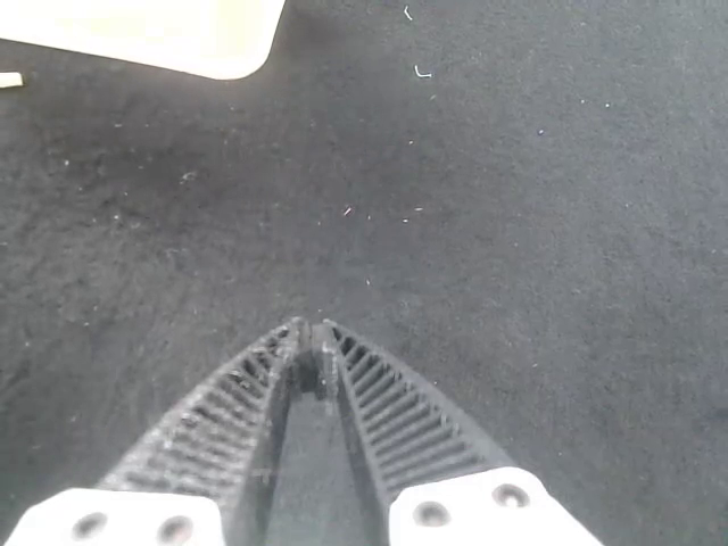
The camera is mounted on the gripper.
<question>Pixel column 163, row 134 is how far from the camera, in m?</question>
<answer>Around 0.196 meters.</answer>
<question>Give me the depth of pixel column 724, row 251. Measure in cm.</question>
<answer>Looks like 19.2 centimeters.</answer>
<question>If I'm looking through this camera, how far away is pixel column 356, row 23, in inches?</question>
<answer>About 8.8 inches.</answer>
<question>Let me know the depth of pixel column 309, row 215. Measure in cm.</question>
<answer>18.7 centimeters or so.</answer>
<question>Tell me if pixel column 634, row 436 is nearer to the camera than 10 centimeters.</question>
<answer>Nope.</answer>
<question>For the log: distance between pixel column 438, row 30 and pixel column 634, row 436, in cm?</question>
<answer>About 17.6 centimeters.</answer>
